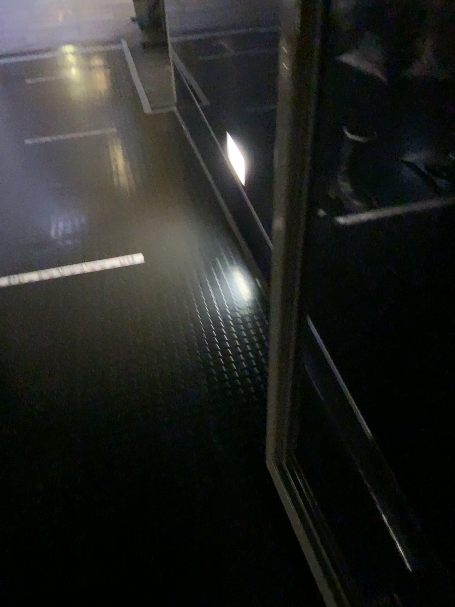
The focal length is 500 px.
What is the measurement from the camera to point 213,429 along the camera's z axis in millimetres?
1420

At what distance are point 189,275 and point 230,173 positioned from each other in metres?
0.49

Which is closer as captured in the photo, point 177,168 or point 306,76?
point 306,76

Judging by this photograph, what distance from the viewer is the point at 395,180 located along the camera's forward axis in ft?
2.27

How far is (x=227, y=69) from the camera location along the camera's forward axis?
212 centimetres

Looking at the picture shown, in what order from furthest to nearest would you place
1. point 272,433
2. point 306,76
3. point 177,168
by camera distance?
point 177,168 > point 272,433 > point 306,76

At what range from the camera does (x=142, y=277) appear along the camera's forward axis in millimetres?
2008

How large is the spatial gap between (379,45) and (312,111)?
6.3 inches

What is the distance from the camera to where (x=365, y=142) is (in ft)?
2.20

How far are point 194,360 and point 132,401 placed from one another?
0.24 meters

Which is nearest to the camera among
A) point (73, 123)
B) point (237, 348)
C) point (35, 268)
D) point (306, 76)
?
point (306, 76)

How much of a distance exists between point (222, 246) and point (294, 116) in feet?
5.02

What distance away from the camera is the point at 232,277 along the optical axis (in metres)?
1.99

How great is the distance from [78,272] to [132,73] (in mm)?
2703

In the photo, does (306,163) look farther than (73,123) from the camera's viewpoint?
No

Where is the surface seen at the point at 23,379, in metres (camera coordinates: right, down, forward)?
(-0.65, 0.26, 1.61)

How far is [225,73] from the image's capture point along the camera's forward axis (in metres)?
2.16

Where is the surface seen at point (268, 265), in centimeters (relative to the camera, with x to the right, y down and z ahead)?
(15, -11, 179)

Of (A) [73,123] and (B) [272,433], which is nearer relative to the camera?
(B) [272,433]

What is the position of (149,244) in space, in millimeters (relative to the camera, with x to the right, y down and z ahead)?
(-337, -230, 2197)

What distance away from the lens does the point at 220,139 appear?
2.31 meters

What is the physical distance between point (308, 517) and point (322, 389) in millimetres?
393

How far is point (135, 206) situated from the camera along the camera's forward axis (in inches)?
98.8
